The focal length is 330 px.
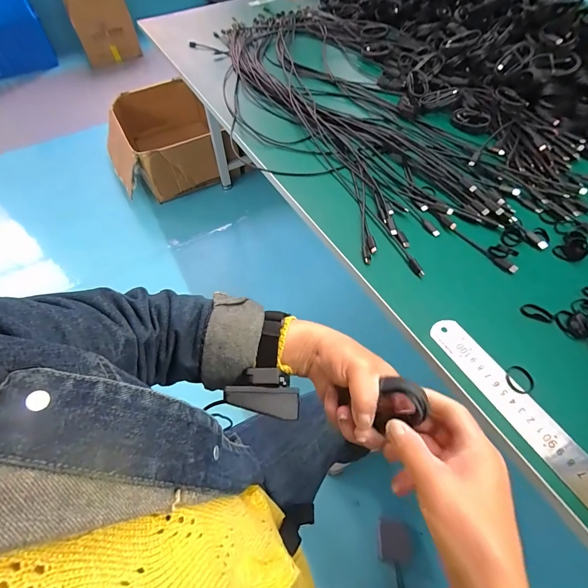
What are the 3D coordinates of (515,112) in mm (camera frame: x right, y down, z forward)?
(408, -339, 616)

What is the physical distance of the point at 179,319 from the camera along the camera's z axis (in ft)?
1.05

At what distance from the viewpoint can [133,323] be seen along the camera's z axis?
11.54 inches

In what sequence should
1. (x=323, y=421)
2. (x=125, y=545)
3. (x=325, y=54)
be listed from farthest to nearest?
1. (x=325, y=54)
2. (x=323, y=421)
3. (x=125, y=545)

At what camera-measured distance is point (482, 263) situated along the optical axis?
17.86 inches

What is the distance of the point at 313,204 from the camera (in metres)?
0.57

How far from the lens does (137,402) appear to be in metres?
0.16

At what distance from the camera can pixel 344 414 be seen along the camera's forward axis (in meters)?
0.29

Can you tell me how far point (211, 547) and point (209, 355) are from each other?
0.16 meters

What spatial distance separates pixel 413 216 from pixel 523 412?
11.18 inches

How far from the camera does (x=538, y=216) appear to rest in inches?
19.99

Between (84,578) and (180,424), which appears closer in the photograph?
(84,578)

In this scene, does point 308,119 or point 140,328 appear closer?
point 140,328

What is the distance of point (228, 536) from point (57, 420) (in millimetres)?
131

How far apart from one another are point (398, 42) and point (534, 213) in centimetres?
65.0

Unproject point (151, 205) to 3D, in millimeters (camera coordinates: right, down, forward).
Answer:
(-819, -510, 1797)

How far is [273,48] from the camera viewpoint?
0.95 meters

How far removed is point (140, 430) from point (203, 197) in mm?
1780

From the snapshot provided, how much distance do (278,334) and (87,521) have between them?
0.21 meters

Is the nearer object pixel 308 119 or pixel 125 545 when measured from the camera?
pixel 125 545

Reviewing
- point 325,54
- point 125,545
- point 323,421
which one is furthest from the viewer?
point 325,54

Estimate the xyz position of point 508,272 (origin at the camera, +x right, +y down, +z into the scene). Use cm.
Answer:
(27.4, -3.0, 44.5)

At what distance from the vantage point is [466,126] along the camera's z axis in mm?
639
